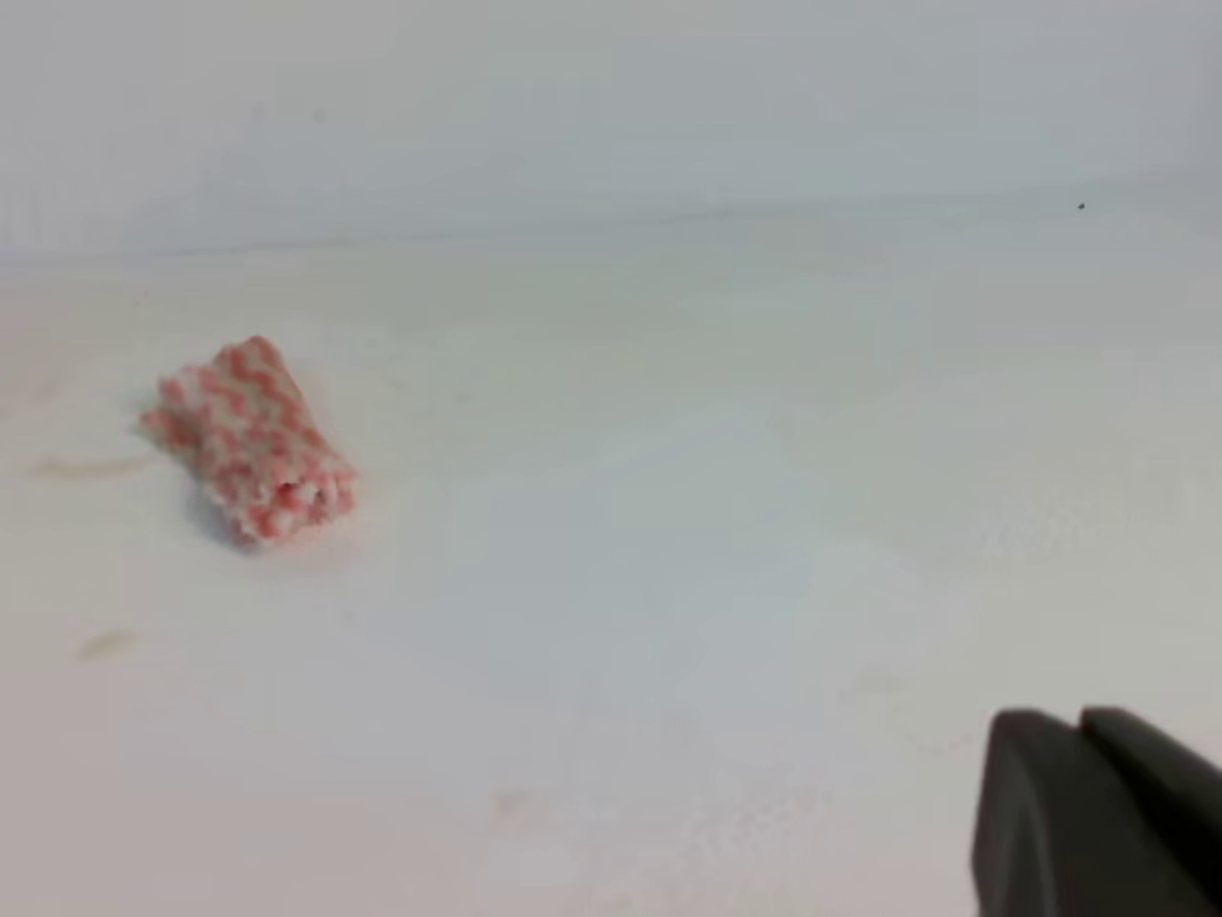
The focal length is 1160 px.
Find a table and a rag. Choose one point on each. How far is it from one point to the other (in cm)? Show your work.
Table: pixel (764, 575), depth ~ 40.5 cm
Rag: pixel (251, 465), depth ~ 40.9 cm
Offset in the image plane ~ 18.4 cm
Depth offset = 40.9 - 40.5 = 0.4 cm
Distance = sqrt(offset in the image plane**2 + depth offset**2) = sqrt(18.4**2 + 0.4**2) = 18.4 cm
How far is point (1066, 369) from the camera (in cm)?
50.7
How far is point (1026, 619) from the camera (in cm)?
38.8
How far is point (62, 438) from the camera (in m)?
0.47
